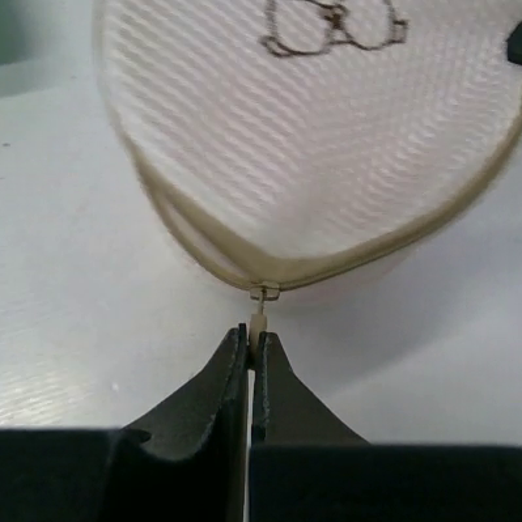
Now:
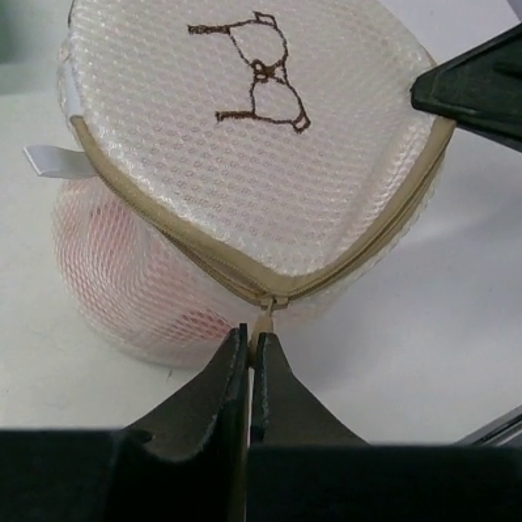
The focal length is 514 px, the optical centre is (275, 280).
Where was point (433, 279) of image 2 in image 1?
[497, 255]
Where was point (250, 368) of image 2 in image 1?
on the gripper
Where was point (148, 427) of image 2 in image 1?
on the gripper
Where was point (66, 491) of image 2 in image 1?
on the gripper
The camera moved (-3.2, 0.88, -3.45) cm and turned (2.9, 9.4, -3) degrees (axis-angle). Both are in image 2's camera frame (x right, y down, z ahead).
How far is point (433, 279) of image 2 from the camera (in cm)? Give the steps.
Same point in image 1: (497, 255)
Lens distortion: small
Corrected for the turn = (497, 255) rotated by (-2.9, -9.4, 3) degrees = (403, 291)
Shift in x = 403 - 433 = -30 px
Pixels from centre = 403 - 275 = 128 px
Depth = (focal length * move right - pixels from centre * move ahead) / shift = (514 * (-3.2) - 128 * (-3.45)) / (-30) = (-1644.8 - (-441.6)) / (-30) = -1203.2 / (-30) = 40.1 cm
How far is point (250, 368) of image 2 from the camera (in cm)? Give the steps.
Same point in image 1: it moves with the camera, so can't triangulate
Depth by eye ~ 12.1 cm
